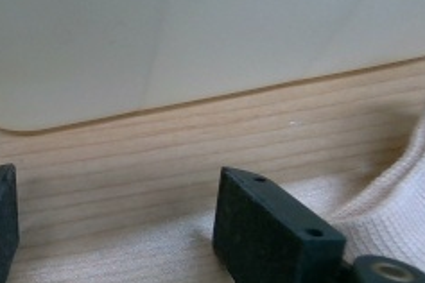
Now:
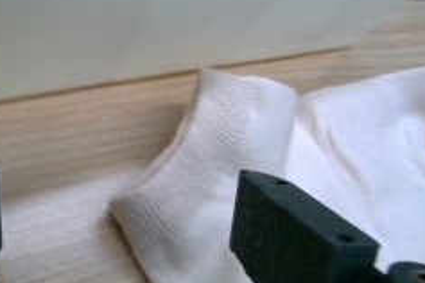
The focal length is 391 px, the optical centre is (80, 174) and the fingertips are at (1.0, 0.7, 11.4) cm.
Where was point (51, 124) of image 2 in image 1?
[230, 131]
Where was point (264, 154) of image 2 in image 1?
out of view
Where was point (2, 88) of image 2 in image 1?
[182, 92]
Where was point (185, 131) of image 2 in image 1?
out of view
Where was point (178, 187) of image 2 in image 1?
[423, 212]
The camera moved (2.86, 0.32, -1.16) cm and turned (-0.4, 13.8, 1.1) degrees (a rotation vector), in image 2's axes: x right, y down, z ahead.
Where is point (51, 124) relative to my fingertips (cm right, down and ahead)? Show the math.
Same point in image 1: (230, 131)
Lens distortion: small
Without the rotation = (230, 131) rotated by (0.4, -13.8, -1.1) degrees = (129, 129)
Parallax in x = 129 - 51 = 78 px
Pixels from centre = 129 - 80 = 49 px
Depth = (focal length * move right - pixels from centre * move ahead) / parallax = (391 * 2.86 - 49 * (-1.16)) / 78 = (1118.26 - (-56.84)) / 78 = 1175.1 / 78 = 15.1 cm
Right of the camera = (x - centre x) * depth / focal length = (51 - 80) * 15.1 / 391 = -1.1 cm
Down from the camera = (y - centre y) * depth / focal length = (124 - 174) * 15.1 / 391 = -1.9 cm
Offset = (right, down, depth) - fingertips = (-1.1, -1.9, 15.1) - (1.0, 0.7, 11.4) = (-2.1, -2.6, 3.7) cm
Between the fingers? no
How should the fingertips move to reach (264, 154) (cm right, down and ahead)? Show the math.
Same point in image 1: out of view, so can't triangulate
Depth ~ 13.6 cm
Right of the camera = (x - centre x) * depth / focal length = (264 - 80) * 13.6 / 391 = 6.4 cm
Down from the camera = (y - centre y) * depth / focal length = (154 - 174) * 13.6 / 391 = -0.7 cm
Offset = (right, down, depth) - fingertips = (6.4, -0.7, 13.6) - (1.0, 0.7, 11.4) = (5.4, -1.4, 2.2) cm
Between the fingers? no
